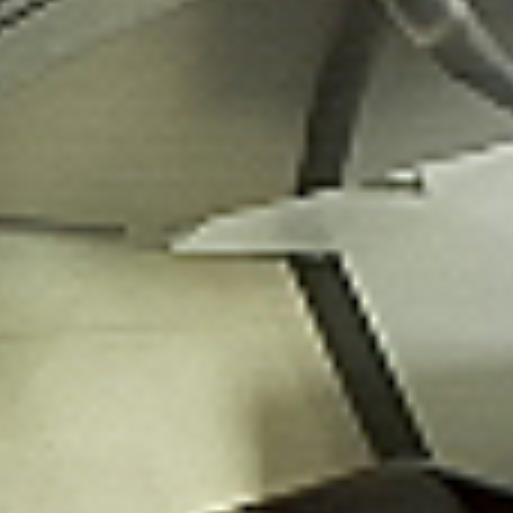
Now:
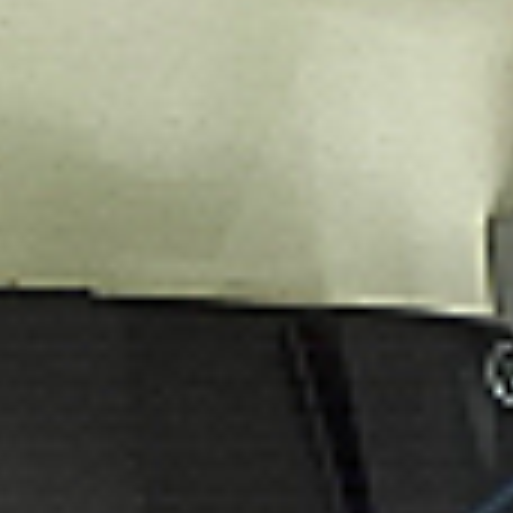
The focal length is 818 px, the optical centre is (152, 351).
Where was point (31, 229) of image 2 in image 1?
out of view
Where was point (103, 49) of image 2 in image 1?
out of view
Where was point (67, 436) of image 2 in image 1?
out of view
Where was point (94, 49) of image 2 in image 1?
out of view
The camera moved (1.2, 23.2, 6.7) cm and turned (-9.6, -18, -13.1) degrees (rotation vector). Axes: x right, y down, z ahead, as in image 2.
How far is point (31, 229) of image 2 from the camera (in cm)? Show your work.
In image 1: out of view, so can't triangulate
Depth ≈ 85.0 cm
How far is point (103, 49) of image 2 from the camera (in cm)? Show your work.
In image 1: out of view, so can't triangulate
Depth ≈ 92.8 cm
